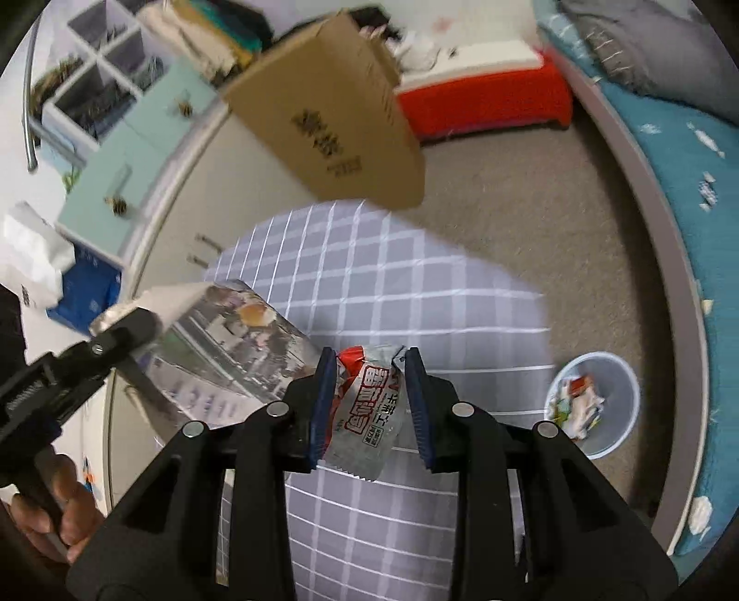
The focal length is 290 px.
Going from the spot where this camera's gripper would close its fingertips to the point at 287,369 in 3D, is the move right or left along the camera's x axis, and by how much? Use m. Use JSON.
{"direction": "left", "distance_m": 0.052}

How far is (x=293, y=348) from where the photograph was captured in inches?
6.65

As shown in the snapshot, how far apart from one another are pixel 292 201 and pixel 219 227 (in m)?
0.395

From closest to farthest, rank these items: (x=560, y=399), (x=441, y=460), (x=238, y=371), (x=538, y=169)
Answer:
(x=441, y=460) → (x=238, y=371) → (x=560, y=399) → (x=538, y=169)

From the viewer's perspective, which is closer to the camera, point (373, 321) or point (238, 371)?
point (238, 371)

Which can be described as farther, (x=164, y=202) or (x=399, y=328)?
(x=164, y=202)

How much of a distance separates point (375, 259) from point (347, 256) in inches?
1.43

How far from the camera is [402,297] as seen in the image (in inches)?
10.28

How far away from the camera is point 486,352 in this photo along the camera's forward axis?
8.13 inches

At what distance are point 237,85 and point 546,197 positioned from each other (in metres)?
1.195

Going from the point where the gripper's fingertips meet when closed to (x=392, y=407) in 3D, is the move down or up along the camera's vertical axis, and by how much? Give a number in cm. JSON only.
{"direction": "down", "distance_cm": 2.2}

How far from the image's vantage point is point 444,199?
1.162m

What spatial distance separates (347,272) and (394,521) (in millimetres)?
250

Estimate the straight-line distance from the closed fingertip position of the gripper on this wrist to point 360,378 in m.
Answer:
0.010

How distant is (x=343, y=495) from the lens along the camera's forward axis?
20.5cm

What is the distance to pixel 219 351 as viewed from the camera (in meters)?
0.148

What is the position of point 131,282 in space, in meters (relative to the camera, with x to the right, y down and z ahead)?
(-0.622, -0.005, 0.544)

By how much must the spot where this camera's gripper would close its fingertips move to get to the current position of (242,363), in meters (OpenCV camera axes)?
(-0.079, 0.010, 0.024)

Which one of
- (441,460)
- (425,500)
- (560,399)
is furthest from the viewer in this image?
(560,399)

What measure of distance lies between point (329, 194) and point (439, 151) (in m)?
0.585

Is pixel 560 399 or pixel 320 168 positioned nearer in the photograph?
pixel 560 399

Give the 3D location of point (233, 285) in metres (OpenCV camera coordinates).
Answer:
(-0.092, 0.000, 0.173)

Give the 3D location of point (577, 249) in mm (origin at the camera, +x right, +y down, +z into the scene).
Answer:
(729, -126, 816)

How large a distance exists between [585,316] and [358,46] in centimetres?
117.8

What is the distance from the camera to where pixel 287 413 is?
0.076m

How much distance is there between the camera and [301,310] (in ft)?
1.025

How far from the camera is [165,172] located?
695 millimetres
